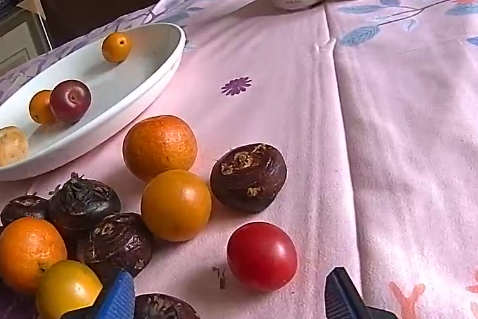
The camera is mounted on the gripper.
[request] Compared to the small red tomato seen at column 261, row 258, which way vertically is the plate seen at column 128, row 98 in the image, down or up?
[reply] up
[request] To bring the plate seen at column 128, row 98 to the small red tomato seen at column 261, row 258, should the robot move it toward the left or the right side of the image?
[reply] right
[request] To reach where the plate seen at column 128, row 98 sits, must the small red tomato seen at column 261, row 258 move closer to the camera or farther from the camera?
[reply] farther
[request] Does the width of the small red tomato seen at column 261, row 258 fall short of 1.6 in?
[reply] Yes.
